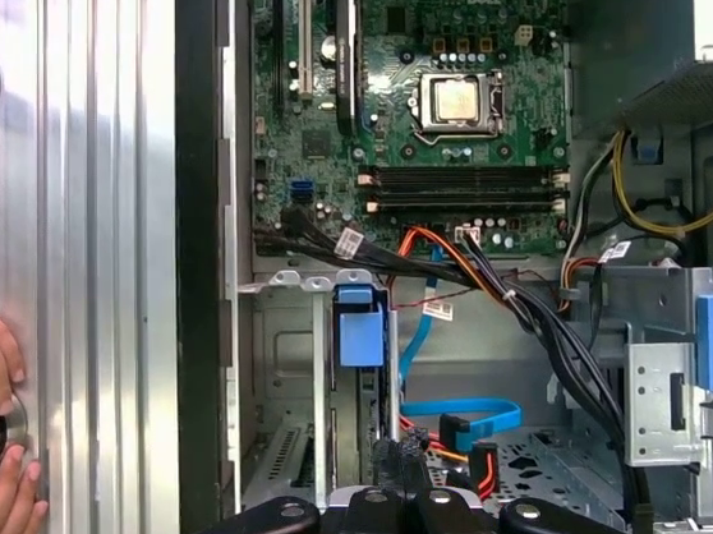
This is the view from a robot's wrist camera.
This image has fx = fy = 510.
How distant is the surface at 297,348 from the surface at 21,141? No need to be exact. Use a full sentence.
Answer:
The estimated distance from the surface at 297,348 to the surface at 21,141 is 28 cm.
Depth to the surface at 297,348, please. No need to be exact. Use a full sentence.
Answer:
Seen from the camera, the surface at 297,348 lies at a depth of 40 cm.
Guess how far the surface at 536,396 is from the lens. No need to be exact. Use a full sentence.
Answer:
In camera coordinates, the surface at 536,396 has a depth of 41 cm.
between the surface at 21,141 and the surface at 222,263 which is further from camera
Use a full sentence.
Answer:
Of the surface at 21,141 and the surface at 222,263, the more distant from the viewpoint is the surface at 21,141.
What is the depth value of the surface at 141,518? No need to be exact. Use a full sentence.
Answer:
From where the picture was taken, the surface at 141,518 is about 41 cm away.
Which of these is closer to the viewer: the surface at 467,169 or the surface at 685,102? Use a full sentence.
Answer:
Measured from the camera, the closer of the surface at 467,169 and the surface at 685,102 is the surface at 685,102.
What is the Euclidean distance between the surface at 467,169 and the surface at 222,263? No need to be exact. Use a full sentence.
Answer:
The surface at 467,169 and the surface at 222,263 sit about 22 cm from each other.
